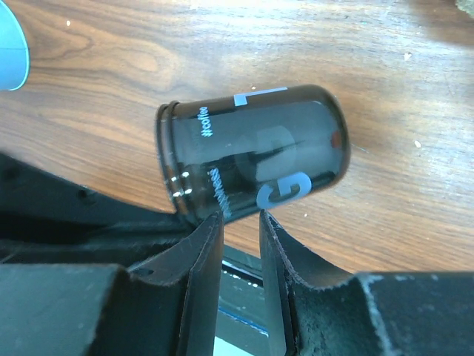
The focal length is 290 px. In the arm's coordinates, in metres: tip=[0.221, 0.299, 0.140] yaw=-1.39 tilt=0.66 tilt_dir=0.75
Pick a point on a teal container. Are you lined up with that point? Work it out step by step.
Teal container: at (13, 47)
Going straight down, the gripper lands at: (249, 208)
Gap right in the image ≈ -0.320 m
Gap up in the image ≈ 0.103 m
Image right, in the arm's axes = (cos(yaw), sin(yaw)) = (cos(-1.39), sin(-1.39)) = (0.180, -0.984)
Image up, in the arm's axes = (-sin(yaw), cos(yaw)) = (0.984, 0.180)
Move = gap right * image right + gap up * image up = -0.320 * (0.180, -0.984) + 0.103 * (0.984, 0.180) = (0.044, 0.333) m
Target = tip + move = (0.221, 0.299) + (0.044, 0.333) = (0.265, 0.632) m
Length of the move = sqrt(0.044^2 + 0.333^2) = 0.336 m
Lined up (within 0.02 m)? 0.336 >= 0.02, so no
